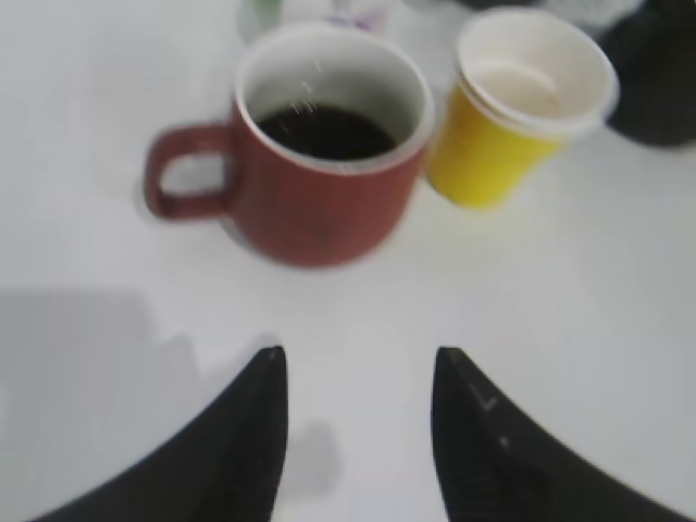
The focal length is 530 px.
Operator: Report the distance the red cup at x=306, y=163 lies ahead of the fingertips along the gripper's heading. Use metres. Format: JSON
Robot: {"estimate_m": 0.078}
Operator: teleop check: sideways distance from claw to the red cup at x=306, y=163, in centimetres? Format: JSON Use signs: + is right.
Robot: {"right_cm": -1.7}
